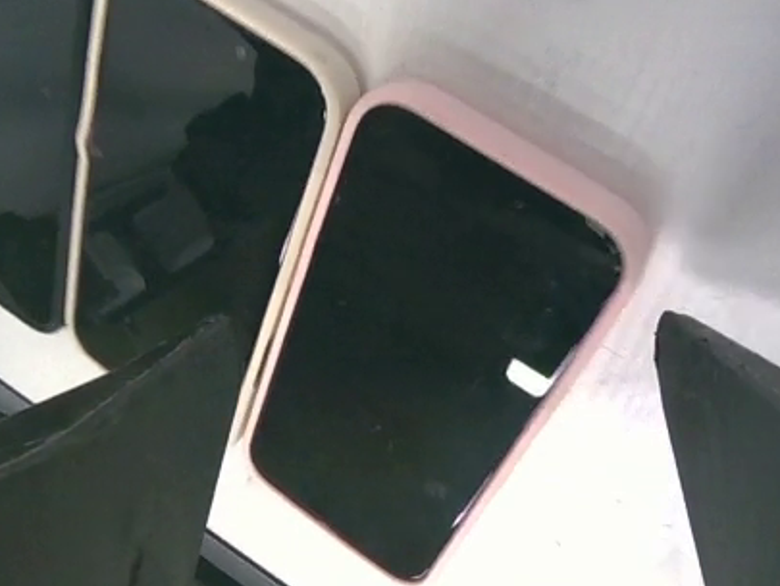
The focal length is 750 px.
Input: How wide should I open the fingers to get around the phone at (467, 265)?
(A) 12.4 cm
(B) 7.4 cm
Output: B
